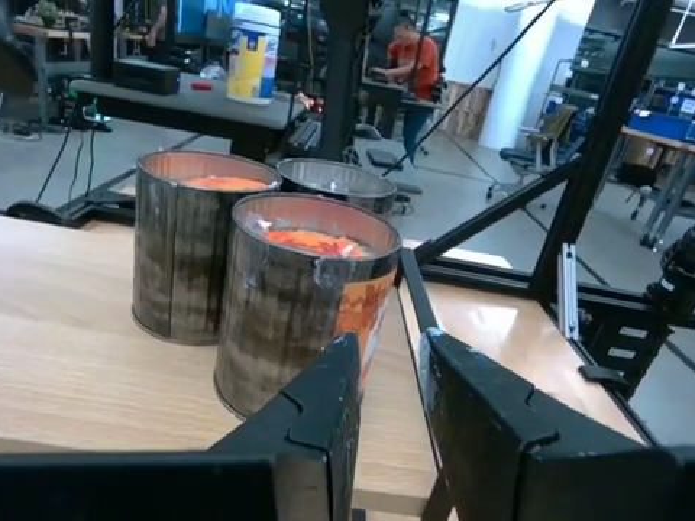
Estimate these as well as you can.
please estimate depth for the point at 60,97
Around 443.0 centimeters
please estimate depth for the point at 255,22
Around 106.9 centimeters
please estimate depth for the point at 620,429
Around 50.0 centimeters
please estimate depth for the point at 201,394
Around 21.6 centimeters
